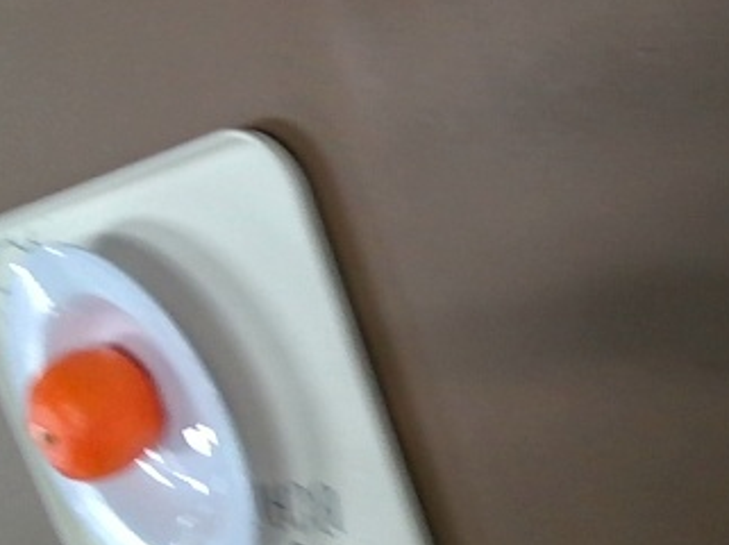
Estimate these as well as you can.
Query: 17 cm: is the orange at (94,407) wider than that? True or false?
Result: False.
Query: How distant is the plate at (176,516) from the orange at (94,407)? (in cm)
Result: Approximately 11.1 cm.
